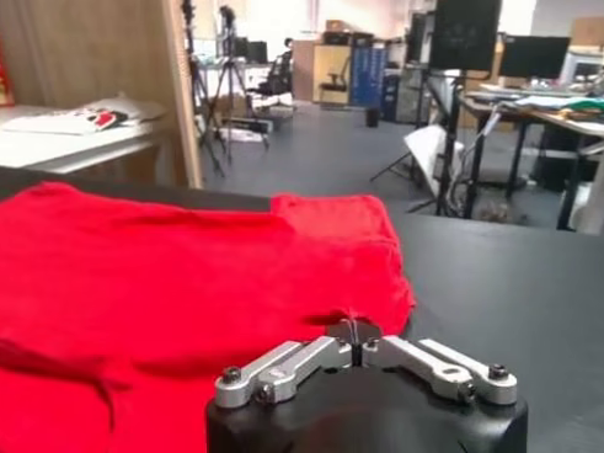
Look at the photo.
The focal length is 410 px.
| estimated depth of the T-shirt @ (121, 271) | 0.37 metres |
| the surface at (155, 131) camera range | 1.14 metres |
| the surface at (204, 185) distance from the T-shirt @ (121, 271) | 2.86 metres |
| the surface at (123, 126)–the surface at (599, 118) distance | 1.47 metres |
| which farther the surface at (111, 369) or the surface at (520, 172) | the surface at (520, 172) |
| camera range to the surface at (204, 185) | 3.15 metres |
| the surface at (599, 118) range from camera | 1.28 metres |
| the surface at (123, 126) distance to camera | 1.05 metres |
